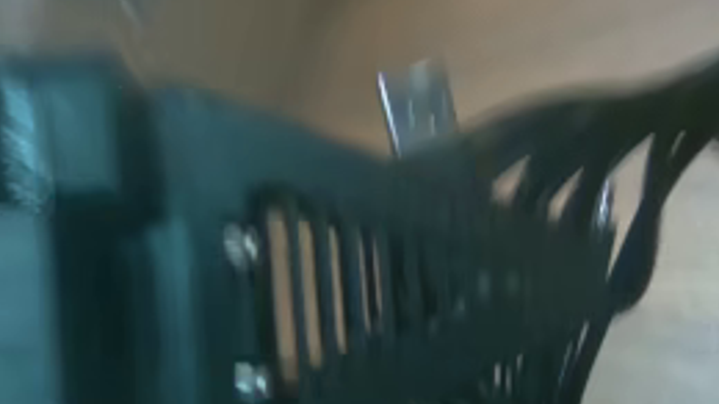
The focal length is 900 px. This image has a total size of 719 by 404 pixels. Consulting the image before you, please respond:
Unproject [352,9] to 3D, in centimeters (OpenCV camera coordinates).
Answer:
(-0.5, -16.4, 80.9)

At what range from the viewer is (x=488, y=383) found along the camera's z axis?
0.508 feet

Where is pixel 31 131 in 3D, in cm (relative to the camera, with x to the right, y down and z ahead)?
(-4.0, -0.8, 11.3)

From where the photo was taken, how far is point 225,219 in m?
0.134

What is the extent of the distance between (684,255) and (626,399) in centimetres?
6.2

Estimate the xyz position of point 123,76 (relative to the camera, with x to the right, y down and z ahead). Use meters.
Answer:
(-0.031, -0.016, 0.124)

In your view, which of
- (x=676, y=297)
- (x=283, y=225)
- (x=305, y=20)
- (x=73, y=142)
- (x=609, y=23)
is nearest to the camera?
(x=73, y=142)

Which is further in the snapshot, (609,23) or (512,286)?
(609,23)

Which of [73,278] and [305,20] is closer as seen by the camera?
[73,278]

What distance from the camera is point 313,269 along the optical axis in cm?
14.1

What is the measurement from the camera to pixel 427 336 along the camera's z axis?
0.474 ft

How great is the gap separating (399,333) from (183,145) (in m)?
0.045

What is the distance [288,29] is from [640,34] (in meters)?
0.510

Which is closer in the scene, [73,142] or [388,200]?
[73,142]

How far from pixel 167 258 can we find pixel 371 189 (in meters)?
0.034

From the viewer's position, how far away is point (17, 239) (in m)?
0.108

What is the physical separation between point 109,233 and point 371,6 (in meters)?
0.663

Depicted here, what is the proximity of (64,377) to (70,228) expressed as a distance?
0.020 metres

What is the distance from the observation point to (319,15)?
2.880ft

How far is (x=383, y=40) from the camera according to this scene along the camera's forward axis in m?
0.716

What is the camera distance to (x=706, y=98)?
15.0 centimetres

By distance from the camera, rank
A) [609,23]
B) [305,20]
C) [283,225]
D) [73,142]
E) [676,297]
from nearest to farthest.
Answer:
[73,142]
[283,225]
[676,297]
[609,23]
[305,20]

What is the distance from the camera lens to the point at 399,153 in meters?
0.155
